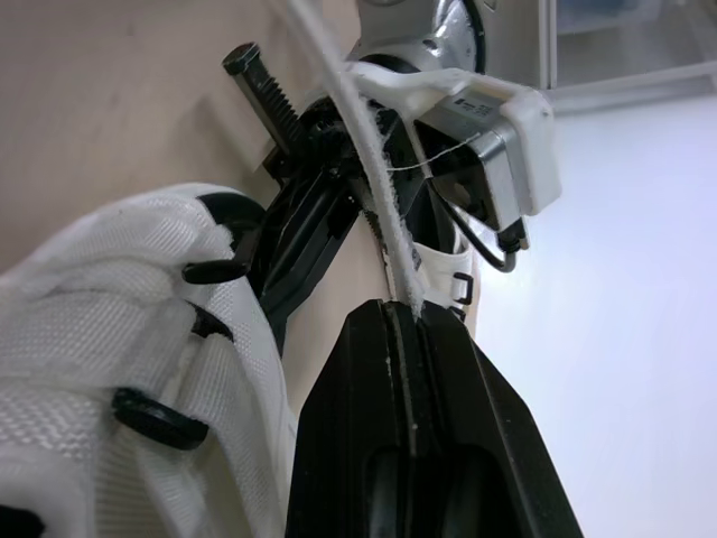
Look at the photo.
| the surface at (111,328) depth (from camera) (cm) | 8 |
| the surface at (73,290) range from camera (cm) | 8 |
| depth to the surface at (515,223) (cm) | 16 |
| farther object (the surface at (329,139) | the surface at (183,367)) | surface at (329,139) |
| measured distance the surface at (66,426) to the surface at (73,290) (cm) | 3 |
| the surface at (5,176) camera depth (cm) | 11 |
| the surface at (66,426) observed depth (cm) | 6 |
